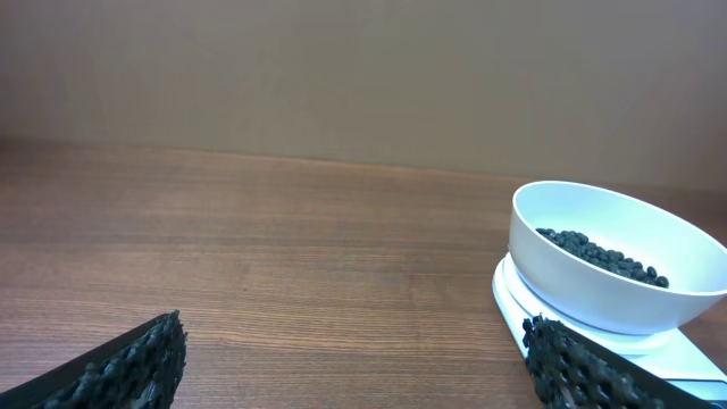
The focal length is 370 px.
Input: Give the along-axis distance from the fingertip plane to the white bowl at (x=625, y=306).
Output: 12.6 cm
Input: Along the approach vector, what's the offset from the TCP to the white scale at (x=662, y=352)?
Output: 14.2 cm
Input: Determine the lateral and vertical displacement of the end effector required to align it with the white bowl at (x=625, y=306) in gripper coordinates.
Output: right by 18.1 cm / down by 10.2 cm
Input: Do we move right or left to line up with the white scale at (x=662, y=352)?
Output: right
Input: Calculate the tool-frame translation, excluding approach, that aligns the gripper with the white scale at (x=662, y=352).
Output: right by 24.1 cm / down by 16.4 cm
